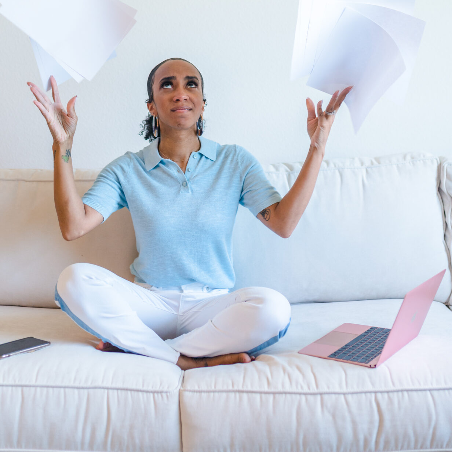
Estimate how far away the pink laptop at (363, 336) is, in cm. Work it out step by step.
Opposite edges: (299, 351), (444, 273)
Real span ≈ 37.4 cm
Span in pixels = √((444 − 299)² + (351 − 273)²) = 165 px
Focal length ≈ 590 px
Depth = focal length × real span ÷ span in pixels = 590 × 37.4 ÷ 165 = 133.7 cm
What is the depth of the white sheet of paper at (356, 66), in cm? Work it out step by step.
Opposite edges: (380, 26), (328, 93)
Real span ≈ 21.9 cm
Span in pixels = √((380 − 328)² + (93 − 26)²) = 85 px
Depth = focal length × real span ÷ span in pixels = 590 × 21.9 ÷ 85 = 152.0 cm
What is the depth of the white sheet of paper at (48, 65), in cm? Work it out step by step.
Opposite edges: (36, 42), (58, 84)
Real span ≈ 12.5 cm
Span in pixels = √((58 − 36)² + (84 − 42)²) = 47 px
Depth = focal length × real span ÷ span in pixels = 590 × 12.5 ÷ 47 = 156.9 cm
